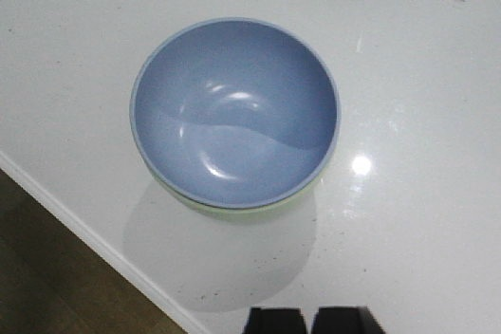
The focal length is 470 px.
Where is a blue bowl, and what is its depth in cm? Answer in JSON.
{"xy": [234, 109], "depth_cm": 36.3}
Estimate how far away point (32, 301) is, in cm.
108.5
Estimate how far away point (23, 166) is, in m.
0.37
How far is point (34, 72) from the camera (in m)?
0.41
